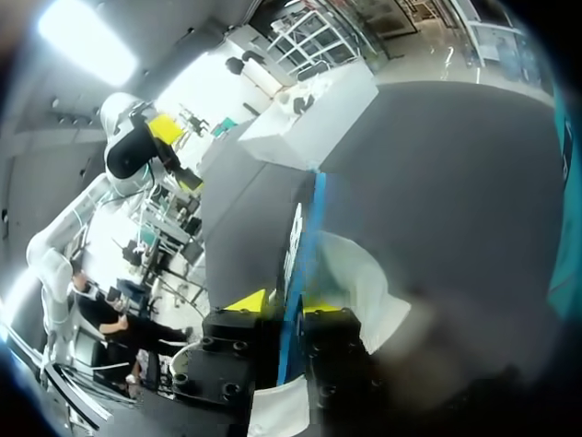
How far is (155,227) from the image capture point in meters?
1.893

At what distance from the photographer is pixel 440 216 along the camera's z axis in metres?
0.164

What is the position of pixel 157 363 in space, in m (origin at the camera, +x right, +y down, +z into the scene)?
(-1.302, 1.441, 1.168)

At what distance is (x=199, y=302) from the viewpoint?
1.995m

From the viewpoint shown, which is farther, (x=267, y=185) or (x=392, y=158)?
(x=267, y=185)

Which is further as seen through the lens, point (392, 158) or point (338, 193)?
point (338, 193)

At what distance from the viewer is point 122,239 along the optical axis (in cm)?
274.1

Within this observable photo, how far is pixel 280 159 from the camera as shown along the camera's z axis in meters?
0.450

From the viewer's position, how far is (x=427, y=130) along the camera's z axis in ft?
0.739

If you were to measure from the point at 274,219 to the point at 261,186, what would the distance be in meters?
0.169

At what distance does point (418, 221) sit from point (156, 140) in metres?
0.362

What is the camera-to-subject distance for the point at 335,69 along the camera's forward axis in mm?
386

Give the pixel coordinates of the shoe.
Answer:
(361,272)

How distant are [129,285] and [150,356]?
227.0cm

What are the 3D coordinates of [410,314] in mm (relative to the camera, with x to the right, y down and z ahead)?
(111, 88, 139)

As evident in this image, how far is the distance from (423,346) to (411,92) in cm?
44.1

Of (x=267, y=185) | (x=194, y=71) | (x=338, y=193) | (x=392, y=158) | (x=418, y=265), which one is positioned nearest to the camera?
(x=418, y=265)

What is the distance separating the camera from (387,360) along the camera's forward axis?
0.413 ft

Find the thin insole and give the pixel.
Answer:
(296, 245)
